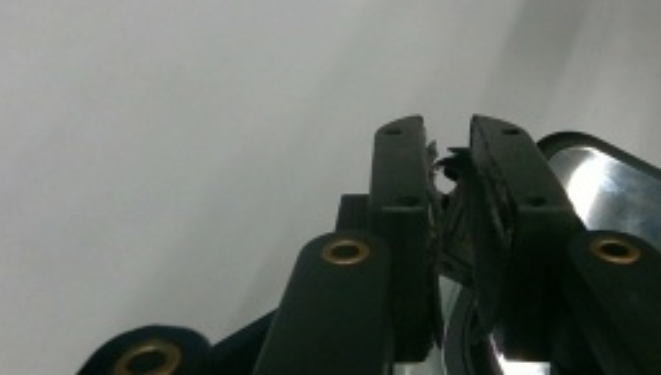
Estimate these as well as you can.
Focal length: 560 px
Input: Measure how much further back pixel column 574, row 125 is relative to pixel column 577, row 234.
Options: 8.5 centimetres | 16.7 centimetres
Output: 16.7 centimetres
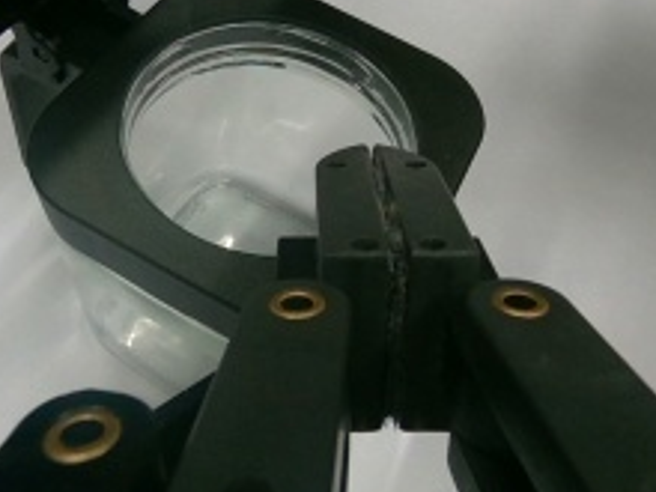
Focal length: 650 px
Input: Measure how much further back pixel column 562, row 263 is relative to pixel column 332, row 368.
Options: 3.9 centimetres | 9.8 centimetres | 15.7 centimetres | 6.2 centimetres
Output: 15.7 centimetres
